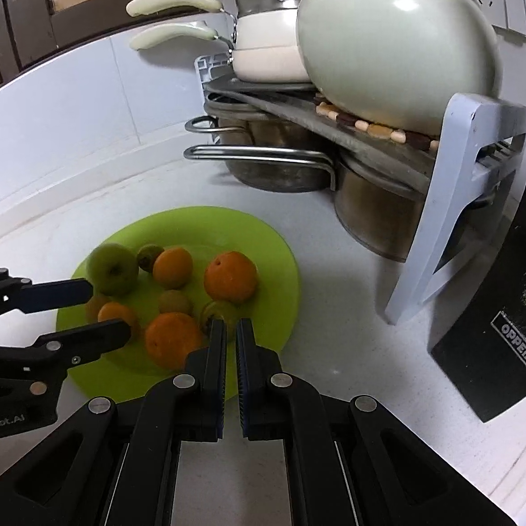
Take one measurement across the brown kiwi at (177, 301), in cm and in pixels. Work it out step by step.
True span ≈ 2.5 cm
Endpoints: (158, 301), (191, 302)
Span in pixels = √((191 − 158)² + (302 − 301)²) = 33 px
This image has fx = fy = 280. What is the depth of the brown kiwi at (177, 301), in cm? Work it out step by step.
Distance from the camera = focal length × true span / span in pixels = 280 × 2.5 / 33 = 21.2 cm
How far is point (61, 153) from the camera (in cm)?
38.3
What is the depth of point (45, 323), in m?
0.238
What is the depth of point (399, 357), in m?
0.165
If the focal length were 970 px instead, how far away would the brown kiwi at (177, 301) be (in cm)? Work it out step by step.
Distance from the camera = focal length × true span / span in pixels = 970 × 2.5 / 33 = 73.5 cm
